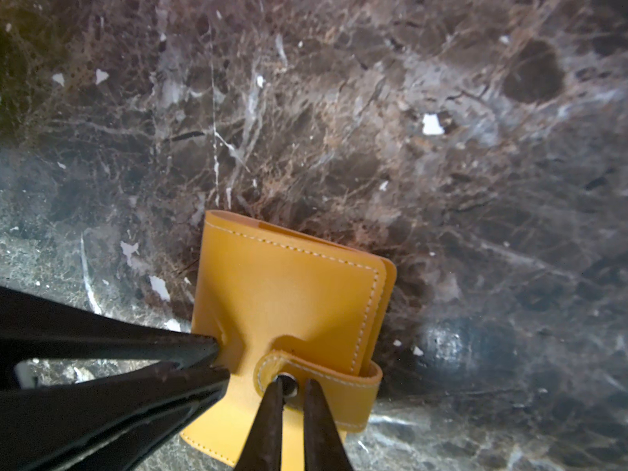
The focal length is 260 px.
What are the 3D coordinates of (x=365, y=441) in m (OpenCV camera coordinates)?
(0.022, 0.086, 0.117)

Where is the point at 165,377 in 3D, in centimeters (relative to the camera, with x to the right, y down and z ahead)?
(-4.7, 4.2, 7.8)

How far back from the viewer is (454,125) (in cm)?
9.6

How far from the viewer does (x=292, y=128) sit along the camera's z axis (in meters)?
0.11

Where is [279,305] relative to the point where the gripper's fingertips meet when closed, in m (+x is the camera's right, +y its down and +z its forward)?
(-0.004, -0.029, 0.004)

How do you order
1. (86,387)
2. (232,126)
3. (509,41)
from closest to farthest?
(86,387) < (509,41) < (232,126)

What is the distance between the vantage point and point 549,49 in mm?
88

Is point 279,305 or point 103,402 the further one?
point 279,305

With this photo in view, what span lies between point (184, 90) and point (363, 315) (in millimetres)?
115

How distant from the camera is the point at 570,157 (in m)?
0.09

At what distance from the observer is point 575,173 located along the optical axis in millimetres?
91

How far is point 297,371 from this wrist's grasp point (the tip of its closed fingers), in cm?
0.9

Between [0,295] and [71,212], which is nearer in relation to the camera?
[0,295]

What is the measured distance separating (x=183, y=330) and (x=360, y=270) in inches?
3.83

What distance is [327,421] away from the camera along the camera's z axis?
0.228 ft

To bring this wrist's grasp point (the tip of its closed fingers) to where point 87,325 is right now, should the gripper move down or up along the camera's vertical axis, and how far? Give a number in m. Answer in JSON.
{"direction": "up", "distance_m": 0.028}

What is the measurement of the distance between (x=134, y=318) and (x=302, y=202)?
11.1cm

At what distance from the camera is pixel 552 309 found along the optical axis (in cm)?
9.7

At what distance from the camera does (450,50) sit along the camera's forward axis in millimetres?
93

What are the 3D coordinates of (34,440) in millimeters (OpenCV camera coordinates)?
(-60, 41, 49)

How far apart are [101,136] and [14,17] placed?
0.247 ft

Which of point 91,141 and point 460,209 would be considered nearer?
point 460,209

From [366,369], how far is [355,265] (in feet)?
0.12

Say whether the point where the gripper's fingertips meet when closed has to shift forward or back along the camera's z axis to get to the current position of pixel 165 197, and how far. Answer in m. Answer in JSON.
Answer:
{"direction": "forward", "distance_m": 0.029}

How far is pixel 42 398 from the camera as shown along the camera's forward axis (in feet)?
0.18

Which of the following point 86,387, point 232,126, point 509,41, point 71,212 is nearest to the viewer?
point 86,387

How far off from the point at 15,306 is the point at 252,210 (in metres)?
0.08
